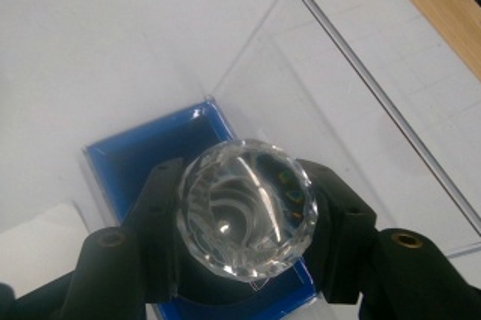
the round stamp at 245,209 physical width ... 3.6 centimeters.
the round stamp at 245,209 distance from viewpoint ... 9.1 centimeters.
